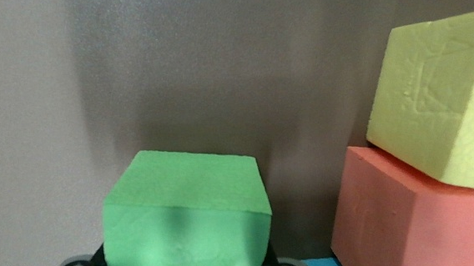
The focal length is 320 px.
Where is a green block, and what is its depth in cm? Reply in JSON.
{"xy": [188, 215], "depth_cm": 11.2}
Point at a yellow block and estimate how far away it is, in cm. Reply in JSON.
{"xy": [421, 121], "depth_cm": 12.8}
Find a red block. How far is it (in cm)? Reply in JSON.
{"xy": [403, 235], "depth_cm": 12.2}
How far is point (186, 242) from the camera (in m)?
0.115
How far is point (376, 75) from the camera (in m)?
0.164
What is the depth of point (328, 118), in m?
0.168
